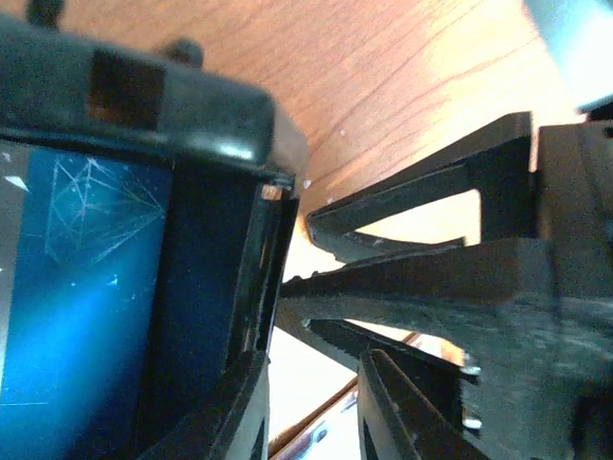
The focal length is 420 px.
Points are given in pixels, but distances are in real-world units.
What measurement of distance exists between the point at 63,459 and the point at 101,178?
0.076 meters

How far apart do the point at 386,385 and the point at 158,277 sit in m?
0.069

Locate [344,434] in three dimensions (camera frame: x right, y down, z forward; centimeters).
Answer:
(1.7, 9.4, 19.1)

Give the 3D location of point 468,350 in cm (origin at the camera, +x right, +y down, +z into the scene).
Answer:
(3.1, 2.3, 8.0)

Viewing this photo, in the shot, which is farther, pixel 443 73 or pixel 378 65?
pixel 443 73

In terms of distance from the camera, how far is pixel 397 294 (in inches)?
3.42

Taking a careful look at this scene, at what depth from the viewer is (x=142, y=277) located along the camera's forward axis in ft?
0.370

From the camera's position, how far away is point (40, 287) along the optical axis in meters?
0.102

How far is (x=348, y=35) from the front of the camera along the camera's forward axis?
5.79 inches

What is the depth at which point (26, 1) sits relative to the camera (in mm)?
95

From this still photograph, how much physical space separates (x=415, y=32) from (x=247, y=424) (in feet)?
0.510

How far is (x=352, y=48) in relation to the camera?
0.490ft

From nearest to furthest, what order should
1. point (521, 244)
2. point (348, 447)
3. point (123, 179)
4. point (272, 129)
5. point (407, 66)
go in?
point (272, 129)
point (521, 244)
point (123, 179)
point (407, 66)
point (348, 447)

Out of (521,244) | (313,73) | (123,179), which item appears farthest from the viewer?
(313,73)

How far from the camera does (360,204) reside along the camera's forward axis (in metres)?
0.137

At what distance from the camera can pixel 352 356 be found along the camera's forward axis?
0.117 metres

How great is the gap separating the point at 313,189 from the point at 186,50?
6.3cm

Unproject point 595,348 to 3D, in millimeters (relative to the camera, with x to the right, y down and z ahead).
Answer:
(46, 19, 65)

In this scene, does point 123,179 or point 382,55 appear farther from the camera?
point 382,55

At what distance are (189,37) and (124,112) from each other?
0.093 meters

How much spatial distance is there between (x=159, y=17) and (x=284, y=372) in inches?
5.15

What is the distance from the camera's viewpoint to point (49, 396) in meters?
0.106

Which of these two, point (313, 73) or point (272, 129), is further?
point (313, 73)
